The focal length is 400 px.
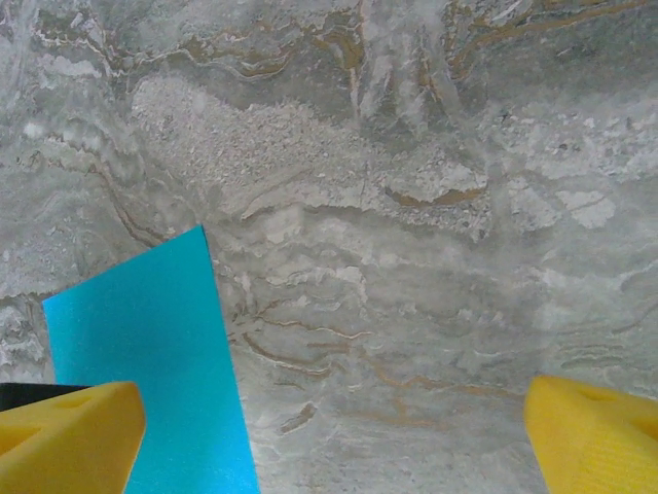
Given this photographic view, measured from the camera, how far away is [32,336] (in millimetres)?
325

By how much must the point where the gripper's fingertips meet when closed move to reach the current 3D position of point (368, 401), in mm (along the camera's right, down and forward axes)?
(15, 30, 77)

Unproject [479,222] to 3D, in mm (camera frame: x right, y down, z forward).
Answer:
(55, -9, 148)

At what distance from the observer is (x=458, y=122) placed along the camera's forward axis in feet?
0.50

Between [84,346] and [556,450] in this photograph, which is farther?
[84,346]

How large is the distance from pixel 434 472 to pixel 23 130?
0.40 meters

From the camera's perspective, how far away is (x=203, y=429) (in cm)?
22.2

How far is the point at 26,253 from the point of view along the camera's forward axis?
333 mm

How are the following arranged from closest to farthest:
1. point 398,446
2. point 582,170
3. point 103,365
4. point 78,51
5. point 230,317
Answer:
point 582,170
point 398,446
point 230,317
point 103,365
point 78,51

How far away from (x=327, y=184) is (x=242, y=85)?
77mm

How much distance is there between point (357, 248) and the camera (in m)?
0.17

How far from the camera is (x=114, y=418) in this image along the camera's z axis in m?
0.08

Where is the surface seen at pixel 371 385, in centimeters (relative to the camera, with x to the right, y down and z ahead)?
(1.7, 5.8, 17.0)

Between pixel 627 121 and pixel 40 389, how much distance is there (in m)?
0.24

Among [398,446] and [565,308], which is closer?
[565,308]

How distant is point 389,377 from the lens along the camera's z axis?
0.17m

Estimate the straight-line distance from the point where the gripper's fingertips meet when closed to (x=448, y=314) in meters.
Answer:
0.07

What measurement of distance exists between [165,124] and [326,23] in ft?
0.39

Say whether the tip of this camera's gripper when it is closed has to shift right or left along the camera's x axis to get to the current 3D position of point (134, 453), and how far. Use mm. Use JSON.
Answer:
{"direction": "left", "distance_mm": 46}

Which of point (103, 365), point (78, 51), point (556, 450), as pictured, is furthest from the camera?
point (78, 51)

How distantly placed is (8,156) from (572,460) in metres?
0.45

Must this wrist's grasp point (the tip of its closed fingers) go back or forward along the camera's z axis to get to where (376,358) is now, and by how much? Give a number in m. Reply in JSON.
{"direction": "forward", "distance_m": 0.076}

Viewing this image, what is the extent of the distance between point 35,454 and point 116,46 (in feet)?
0.93

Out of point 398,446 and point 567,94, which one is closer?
point 567,94

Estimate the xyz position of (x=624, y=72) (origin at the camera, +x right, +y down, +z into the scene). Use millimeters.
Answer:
(93, -55, 126)

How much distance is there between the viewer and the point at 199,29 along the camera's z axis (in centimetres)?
22.7

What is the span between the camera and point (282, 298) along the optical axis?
19.5 cm
